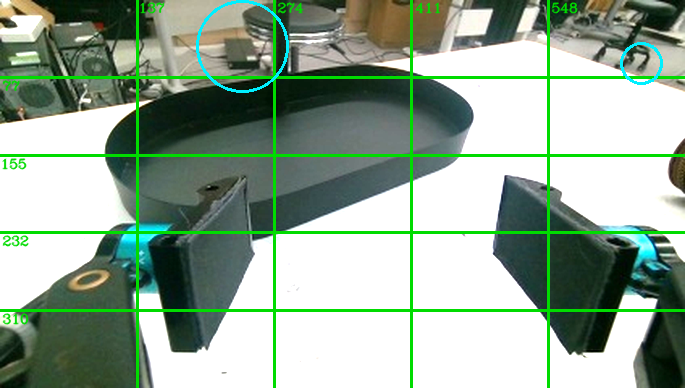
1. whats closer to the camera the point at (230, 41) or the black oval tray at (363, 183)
Going with the black oval tray at (363, 183).
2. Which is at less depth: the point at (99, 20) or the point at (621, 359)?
The point at (621, 359) is nearer.
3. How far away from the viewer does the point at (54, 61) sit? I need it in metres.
Close to 1.15 metres.
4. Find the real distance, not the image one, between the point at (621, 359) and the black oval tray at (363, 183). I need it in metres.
Roughly 0.17 metres.
